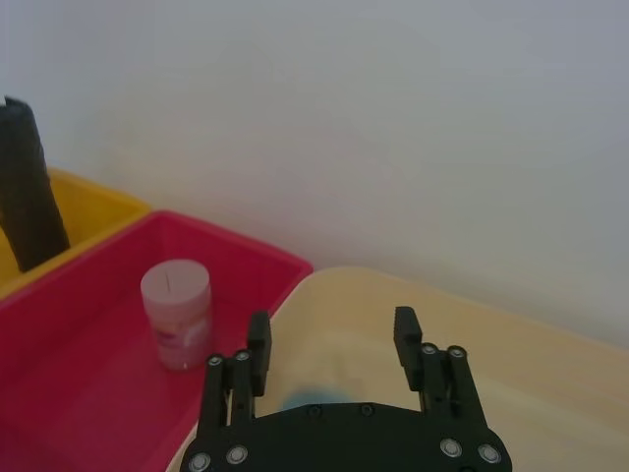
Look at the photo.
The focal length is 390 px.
> Any idea how far the surface at (405, 182) is from the surface at (519, 216)? In m, please.
I get 0.099 m.
> Any idea how far the surface at (142, 126) is from the surface at (370, 211)? In m, please.
I get 0.284 m.
> Any idea how far the surface at (287, 176) is from the surface at (128, 60)? In m, please.
I get 0.213 m.
> From the camera, how far is the surface at (65, 91)? In m, please.
Its depth is about 0.467 m.
> What's the range from the camera to the surface at (287, 176)? In m, please.
0.400 m or so.
